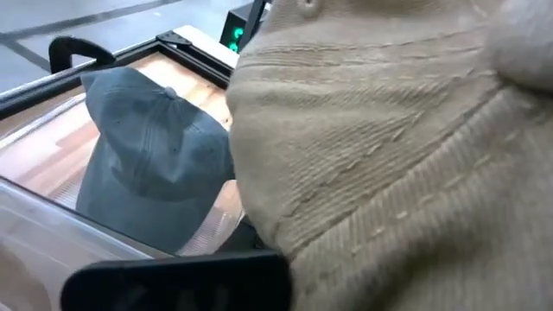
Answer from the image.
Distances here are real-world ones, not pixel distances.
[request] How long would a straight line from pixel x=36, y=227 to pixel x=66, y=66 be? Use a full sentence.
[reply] Pixel x=66, y=66 lies at a distance from pixel x=36, y=227 of about 43.7 cm.
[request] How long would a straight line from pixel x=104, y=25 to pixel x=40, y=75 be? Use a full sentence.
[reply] Pixel x=40, y=75 lies at a distance from pixel x=104, y=25 of about 76.0 cm.
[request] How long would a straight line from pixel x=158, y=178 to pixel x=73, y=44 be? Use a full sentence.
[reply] Pixel x=73, y=44 lies at a distance from pixel x=158, y=178 of about 36.3 cm.
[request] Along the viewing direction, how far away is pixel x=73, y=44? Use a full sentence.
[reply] From the viewpoint of this photo, pixel x=73, y=44 is 48.1 cm away.
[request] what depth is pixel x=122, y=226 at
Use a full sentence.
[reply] From the viewpoint of this photo, pixel x=122, y=226 is 31.3 cm away.
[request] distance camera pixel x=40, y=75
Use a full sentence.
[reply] The depth of pixel x=40, y=75 is 150.9 cm.
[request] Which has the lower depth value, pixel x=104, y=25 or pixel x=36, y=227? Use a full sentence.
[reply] Of pixel x=104, y=25 and pixel x=36, y=227, nearest the camera position is pixel x=36, y=227.
